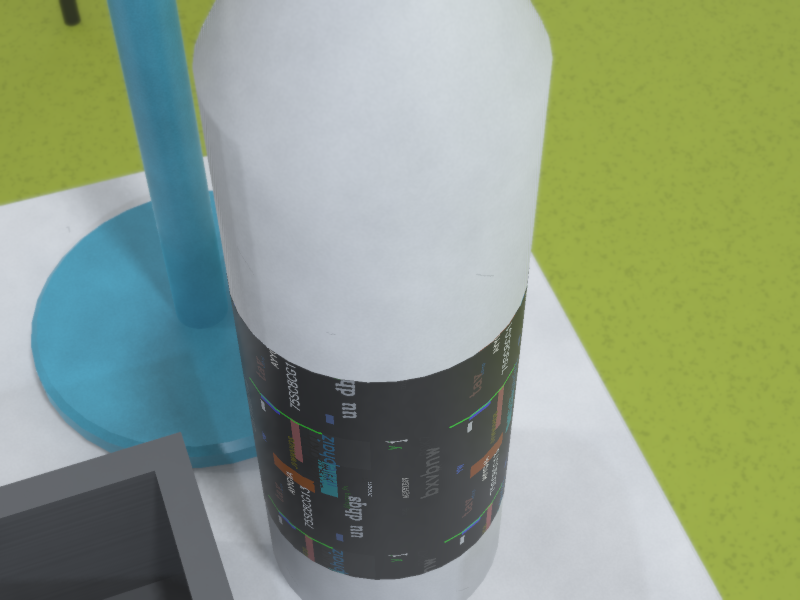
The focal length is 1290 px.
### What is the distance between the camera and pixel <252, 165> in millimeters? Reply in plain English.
299 millimetres.

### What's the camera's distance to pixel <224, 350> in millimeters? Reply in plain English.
Pixel <224, 350> sits about 533 millimetres away.

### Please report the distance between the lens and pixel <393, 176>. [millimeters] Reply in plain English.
289 millimetres from the camera.

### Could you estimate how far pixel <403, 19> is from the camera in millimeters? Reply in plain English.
Close to 276 millimetres.

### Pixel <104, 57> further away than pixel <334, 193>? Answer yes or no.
yes

